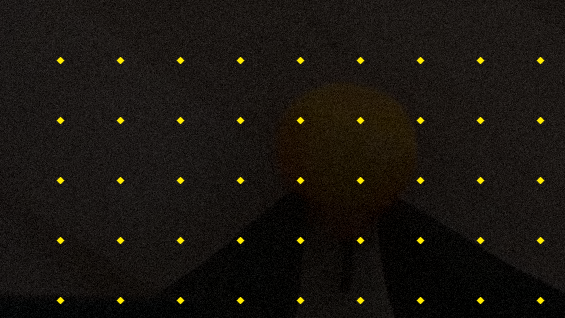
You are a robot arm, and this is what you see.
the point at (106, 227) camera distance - 110 millimeters
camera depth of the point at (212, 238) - 111 millimeters
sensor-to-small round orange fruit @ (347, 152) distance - 89 millimeters
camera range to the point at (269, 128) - 111 millimeters
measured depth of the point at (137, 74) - 110 millimeters
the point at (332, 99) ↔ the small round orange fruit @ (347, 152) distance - 13 millimeters
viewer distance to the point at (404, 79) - 113 millimeters
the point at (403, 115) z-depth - 97 millimeters
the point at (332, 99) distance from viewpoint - 95 millimeters
